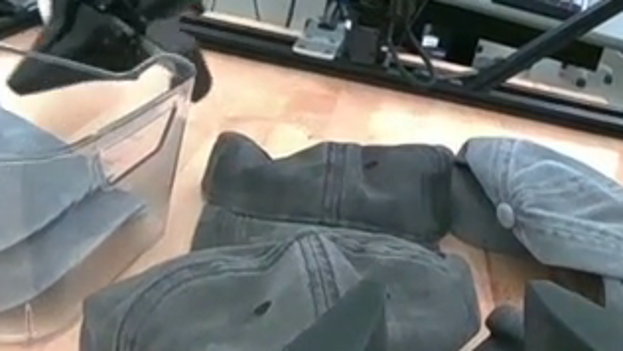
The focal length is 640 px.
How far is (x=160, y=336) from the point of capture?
0.259m

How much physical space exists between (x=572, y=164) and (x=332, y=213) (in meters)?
0.169

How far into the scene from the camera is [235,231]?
0.393 m

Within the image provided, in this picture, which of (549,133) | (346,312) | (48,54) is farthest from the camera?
(549,133)

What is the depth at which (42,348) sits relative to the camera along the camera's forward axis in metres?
0.328

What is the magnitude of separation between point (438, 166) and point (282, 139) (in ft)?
0.636

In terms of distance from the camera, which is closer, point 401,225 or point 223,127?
point 401,225

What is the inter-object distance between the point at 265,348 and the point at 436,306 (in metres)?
0.093

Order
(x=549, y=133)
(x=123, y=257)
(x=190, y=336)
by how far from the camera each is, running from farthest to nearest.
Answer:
(x=549, y=133)
(x=123, y=257)
(x=190, y=336)

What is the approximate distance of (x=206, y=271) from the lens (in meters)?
0.282

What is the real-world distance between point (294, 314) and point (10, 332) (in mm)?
156

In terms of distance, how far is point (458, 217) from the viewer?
0.458 metres

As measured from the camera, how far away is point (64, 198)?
30.6 centimetres

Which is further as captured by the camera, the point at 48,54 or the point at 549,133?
the point at 549,133

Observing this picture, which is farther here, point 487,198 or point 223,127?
point 223,127

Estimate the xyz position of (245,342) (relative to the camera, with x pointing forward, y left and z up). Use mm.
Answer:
(245, 24, -63)

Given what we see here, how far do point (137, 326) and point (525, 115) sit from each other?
0.602m

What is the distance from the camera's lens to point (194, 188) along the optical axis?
486 millimetres

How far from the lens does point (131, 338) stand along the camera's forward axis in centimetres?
26.7

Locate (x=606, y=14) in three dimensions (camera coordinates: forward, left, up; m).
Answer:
(0.706, -0.342, 0.187)

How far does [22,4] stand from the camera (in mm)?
731

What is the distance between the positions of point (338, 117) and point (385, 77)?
13.3cm

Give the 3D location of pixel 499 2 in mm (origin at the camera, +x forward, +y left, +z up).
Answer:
(1034, -313, 286)
